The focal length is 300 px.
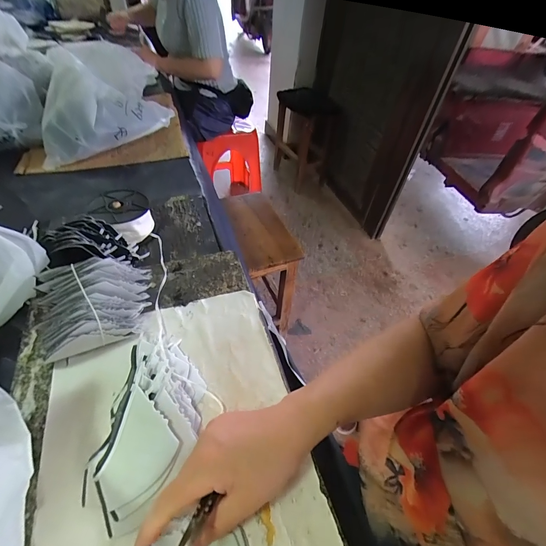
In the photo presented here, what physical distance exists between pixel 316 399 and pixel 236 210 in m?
0.784

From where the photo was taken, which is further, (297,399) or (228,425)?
(297,399)

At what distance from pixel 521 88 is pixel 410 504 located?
1978 mm

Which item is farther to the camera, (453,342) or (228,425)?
(453,342)

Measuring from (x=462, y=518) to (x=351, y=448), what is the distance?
16.9 cm

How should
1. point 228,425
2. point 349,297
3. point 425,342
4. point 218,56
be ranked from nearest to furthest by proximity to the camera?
point 228,425 < point 425,342 < point 218,56 < point 349,297

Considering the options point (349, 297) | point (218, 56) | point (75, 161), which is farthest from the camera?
point (349, 297)

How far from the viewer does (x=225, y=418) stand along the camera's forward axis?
10.85 inches

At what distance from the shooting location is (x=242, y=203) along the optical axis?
1.008 m

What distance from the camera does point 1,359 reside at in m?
0.378

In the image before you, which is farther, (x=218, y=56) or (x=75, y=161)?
(x=218, y=56)

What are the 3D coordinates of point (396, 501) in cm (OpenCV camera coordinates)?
(13.8, 25.4, 33.7)

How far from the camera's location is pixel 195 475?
0.768ft

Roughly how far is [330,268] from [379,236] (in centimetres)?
36.4

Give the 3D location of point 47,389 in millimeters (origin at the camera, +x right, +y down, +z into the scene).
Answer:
(-257, 132, 344)

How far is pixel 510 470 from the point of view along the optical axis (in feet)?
0.719

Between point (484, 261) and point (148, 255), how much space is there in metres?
1.898

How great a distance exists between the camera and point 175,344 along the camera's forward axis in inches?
15.11

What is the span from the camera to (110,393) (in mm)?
346

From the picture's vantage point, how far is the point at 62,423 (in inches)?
12.68

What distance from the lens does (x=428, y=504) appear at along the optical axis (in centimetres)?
31.2

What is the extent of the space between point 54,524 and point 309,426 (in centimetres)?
23.8

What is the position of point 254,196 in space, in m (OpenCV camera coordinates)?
(-0.064, -0.260, 1.035)
